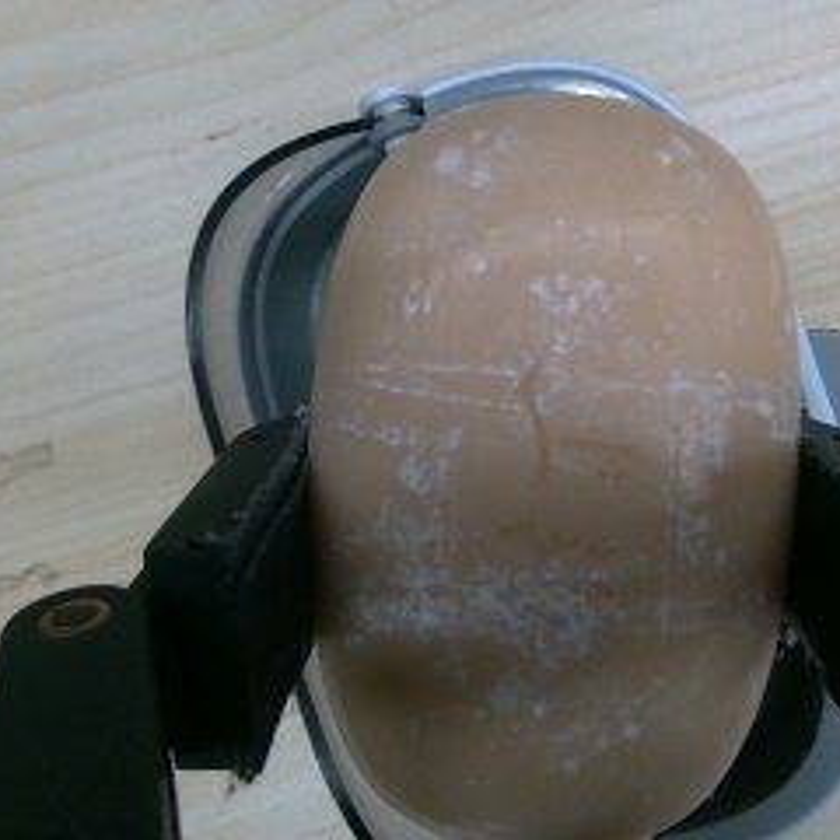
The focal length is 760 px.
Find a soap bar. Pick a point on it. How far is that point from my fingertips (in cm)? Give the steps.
Where the fingertips would meet: at (541, 470), depth ≈ 11.4 cm
Soap bar: at (554, 393), depth ≈ 7.4 cm
Ahead = object depth - fingertip depth = 7.4 - 11.4 = -4.0 cm
Right of the fingertips ≈ -0.2 cm
Down from the fingertips ≈ -1.0 cm
Total distance = sqrt(ahead^2 + right^2 + down^2) = sqrt((-4.0)^2 + (-0.2)^2 + (-1.0)^2) = 4.1 cm
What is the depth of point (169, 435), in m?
0.168
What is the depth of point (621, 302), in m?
0.074
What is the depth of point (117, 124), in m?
0.167
